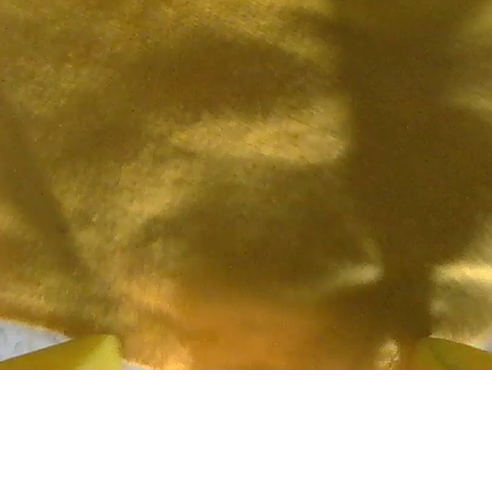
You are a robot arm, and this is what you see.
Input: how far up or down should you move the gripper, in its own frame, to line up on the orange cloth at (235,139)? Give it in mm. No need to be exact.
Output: up 43 millimeters
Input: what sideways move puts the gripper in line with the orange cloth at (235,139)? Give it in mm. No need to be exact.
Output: left 5 millimeters
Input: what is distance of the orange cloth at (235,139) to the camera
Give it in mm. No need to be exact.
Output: ~81 millimeters
